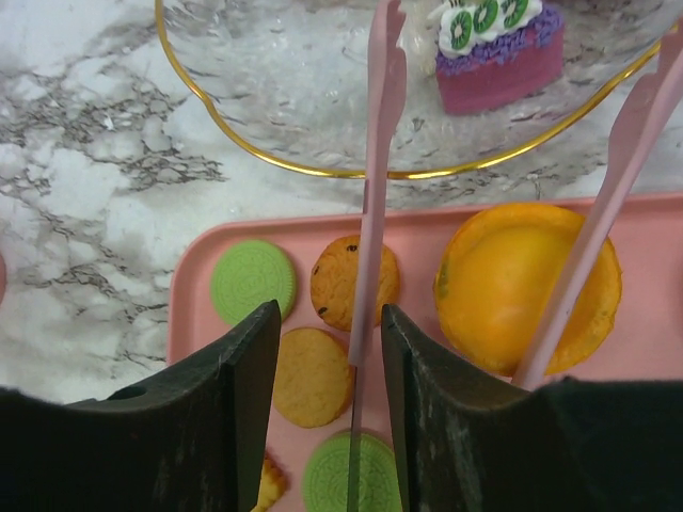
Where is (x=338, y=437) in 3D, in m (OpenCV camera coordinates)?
(-0.003, 0.078, 0.182)

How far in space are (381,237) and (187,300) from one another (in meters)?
0.12

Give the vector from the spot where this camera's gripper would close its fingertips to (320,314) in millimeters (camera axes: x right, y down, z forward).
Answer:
(-5, 6, 41)

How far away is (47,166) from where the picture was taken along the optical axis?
0.849 ft

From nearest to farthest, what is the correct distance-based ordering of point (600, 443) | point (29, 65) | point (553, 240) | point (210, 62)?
point (600, 443) → point (553, 240) → point (210, 62) → point (29, 65)

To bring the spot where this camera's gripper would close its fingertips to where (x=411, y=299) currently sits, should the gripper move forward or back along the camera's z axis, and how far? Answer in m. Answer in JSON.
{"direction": "forward", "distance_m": 0.036}

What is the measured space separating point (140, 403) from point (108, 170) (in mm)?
224

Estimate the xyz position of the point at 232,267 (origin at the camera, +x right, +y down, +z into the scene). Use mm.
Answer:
(-55, 4, 204)

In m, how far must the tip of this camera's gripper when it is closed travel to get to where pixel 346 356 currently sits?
0.04

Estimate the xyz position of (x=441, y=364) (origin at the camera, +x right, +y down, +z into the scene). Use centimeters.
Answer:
(2.0, 2.2, 8.9)

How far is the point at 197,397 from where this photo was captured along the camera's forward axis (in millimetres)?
71

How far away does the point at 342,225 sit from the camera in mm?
193

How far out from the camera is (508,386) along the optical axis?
0.07 metres

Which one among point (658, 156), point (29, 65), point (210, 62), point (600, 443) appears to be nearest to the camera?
point (600, 443)

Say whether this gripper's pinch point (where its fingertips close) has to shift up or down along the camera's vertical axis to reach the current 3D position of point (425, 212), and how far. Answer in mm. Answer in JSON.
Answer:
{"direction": "up", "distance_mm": 39}

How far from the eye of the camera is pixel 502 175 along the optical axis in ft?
0.61

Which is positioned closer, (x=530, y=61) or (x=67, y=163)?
(x=530, y=61)

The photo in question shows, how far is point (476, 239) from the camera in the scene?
0.505 ft

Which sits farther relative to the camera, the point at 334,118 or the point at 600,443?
the point at 334,118

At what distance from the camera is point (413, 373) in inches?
3.31

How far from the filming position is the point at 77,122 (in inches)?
10.13

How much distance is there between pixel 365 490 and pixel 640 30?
22.8cm

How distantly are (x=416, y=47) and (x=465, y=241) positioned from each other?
4.28 inches

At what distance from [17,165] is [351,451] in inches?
10.67

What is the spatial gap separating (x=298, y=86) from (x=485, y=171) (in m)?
0.10

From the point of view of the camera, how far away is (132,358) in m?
0.22

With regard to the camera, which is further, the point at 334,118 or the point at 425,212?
the point at 334,118
